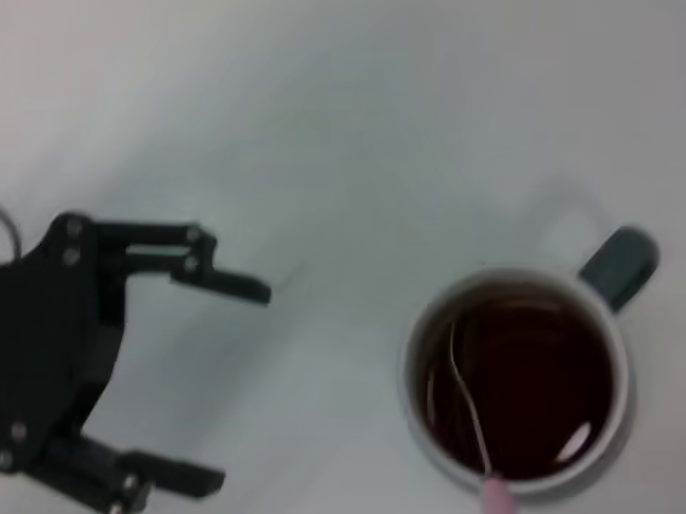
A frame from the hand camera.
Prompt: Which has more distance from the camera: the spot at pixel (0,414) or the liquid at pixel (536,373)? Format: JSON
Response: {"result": "liquid at pixel (536,373)"}

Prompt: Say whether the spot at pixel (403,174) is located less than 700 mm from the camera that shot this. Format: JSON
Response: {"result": true}

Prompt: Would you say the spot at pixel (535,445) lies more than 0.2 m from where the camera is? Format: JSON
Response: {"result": true}

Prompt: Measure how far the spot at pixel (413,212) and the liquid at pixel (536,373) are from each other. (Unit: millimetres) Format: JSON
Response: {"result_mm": 102}

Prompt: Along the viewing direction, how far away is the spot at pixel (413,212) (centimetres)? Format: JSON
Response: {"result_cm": 37.7}

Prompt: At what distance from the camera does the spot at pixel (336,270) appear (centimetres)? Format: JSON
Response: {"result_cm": 38.0}

